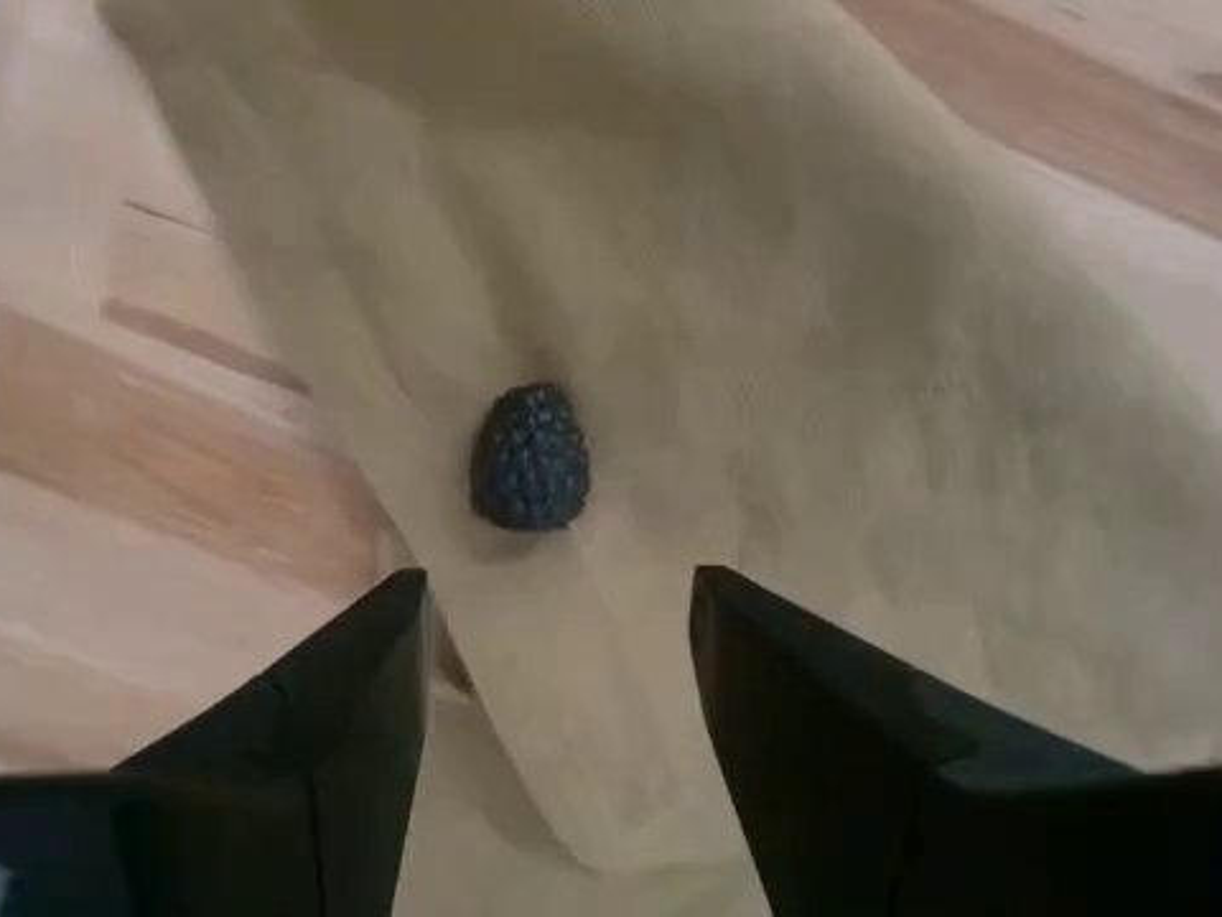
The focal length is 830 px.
Input: gripper aperture needed for the dark berry? A rough figure will do.
Output: Approximately 23 mm.
